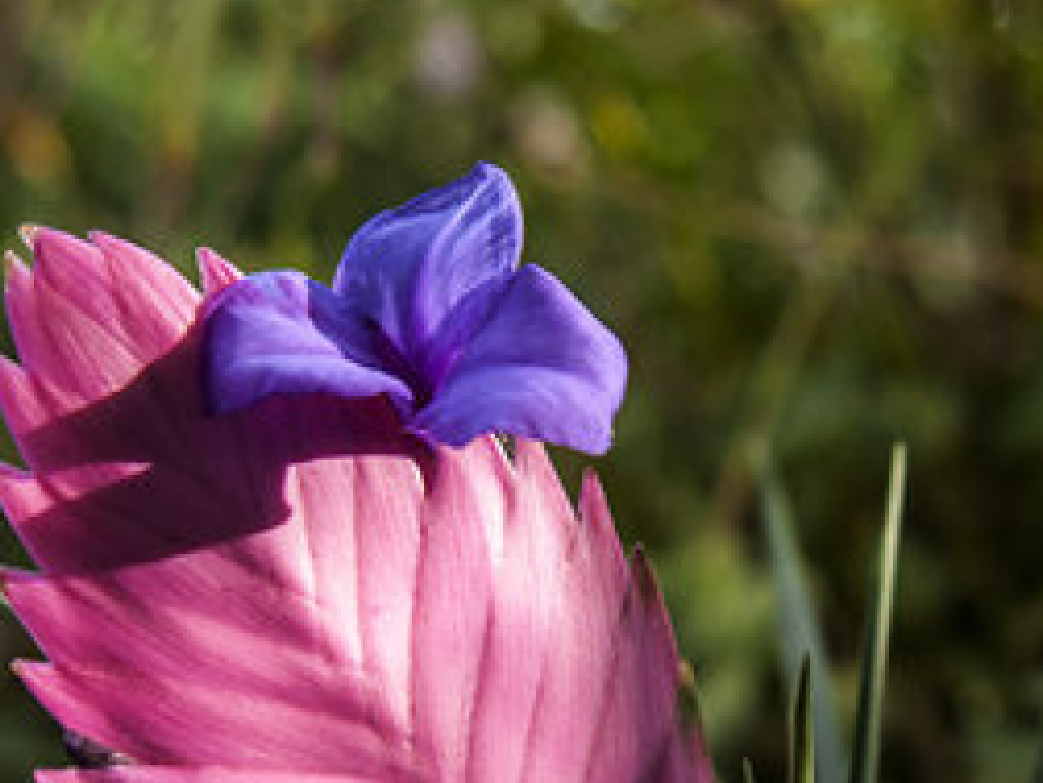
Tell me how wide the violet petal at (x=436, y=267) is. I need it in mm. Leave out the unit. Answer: 17
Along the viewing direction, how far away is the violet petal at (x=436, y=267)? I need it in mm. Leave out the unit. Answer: 297
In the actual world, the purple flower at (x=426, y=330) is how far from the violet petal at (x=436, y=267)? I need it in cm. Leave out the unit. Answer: 0.5
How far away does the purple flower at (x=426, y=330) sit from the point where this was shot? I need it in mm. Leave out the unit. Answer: 298
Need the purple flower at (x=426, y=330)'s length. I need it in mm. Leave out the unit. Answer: 35
